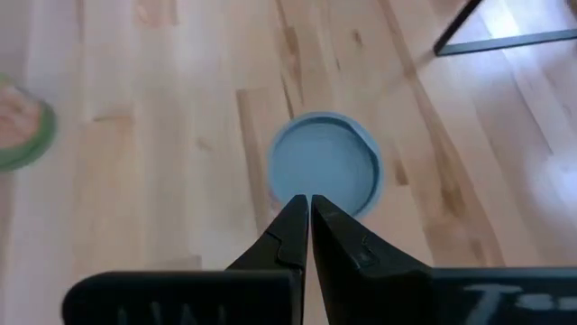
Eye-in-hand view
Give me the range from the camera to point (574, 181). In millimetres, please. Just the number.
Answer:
256
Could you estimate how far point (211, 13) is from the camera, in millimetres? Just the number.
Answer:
291
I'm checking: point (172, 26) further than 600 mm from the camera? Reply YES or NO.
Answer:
NO
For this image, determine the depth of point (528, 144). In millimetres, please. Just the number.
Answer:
265
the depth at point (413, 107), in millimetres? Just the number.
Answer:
270
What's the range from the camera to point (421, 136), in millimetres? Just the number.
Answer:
261
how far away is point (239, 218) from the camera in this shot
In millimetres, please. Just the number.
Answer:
228
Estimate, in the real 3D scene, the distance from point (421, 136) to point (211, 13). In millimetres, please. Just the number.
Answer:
234
